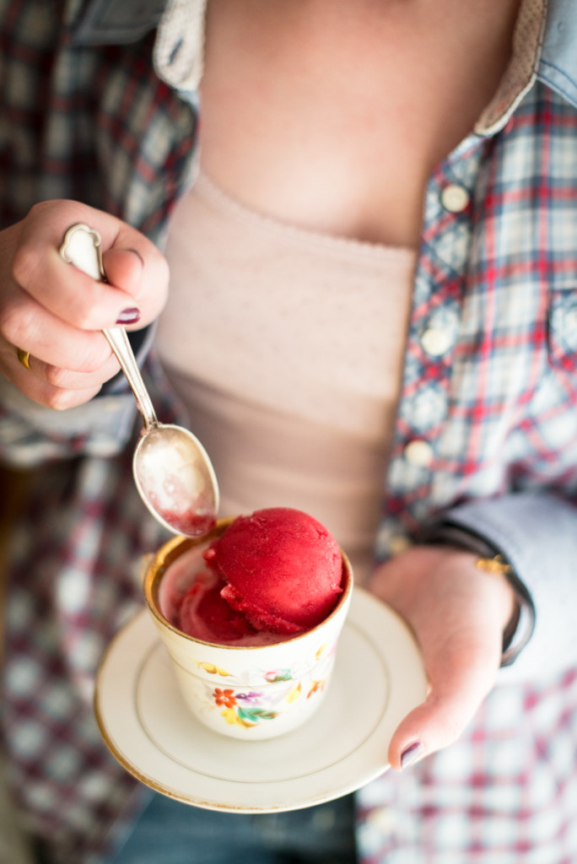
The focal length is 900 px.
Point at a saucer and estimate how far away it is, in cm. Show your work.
Pixel: (273, 761)
Edges: (105, 738), (423, 696)
Size in pixels = √((423 - 105)² + (738 - 696)²) = 321 px
Physical size ≈ 13.1 cm
Distance from the camera = focal length × physical size / size in pixels = 900 × 13.1 / 321 = 36.7 cm
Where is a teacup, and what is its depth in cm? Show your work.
Pixel: (241, 670)
Edges: (144, 575), (312, 713)
Size in pixels = √((312 - 144)² + (713 - 575)²) = 217 px
Physical size ≈ 8.5 cm
Distance from the camera = focal length × physical size / size in pixels = 900 × 8.5 / 217 = 35.3 cm
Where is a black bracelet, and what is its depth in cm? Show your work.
Pixel: (493, 565)
Edges: (448, 522), (530, 638)
Size in pixels = √((530 - 448)² + (638 - 522)²) = 142 px
Physical size ≈ 6.8 cm
Distance from the camera = focal length × physical size / size in pixels = 900 × 6.8 / 142 = 43.1 cm
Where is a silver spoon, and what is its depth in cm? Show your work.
Pixel: (158, 444)
Edges: (72, 226), (200, 535)
Size in pixels = √((200 - 72)² + (535 - 226)²) = 334 px
Physical size ≈ 14.1 cm
Distance from the camera = focal length × physical size / size in pixels = 900 × 14.1 / 334 = 38.0 cm
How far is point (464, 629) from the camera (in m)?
0.38
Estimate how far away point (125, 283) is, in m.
0.33
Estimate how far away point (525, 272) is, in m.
0.43
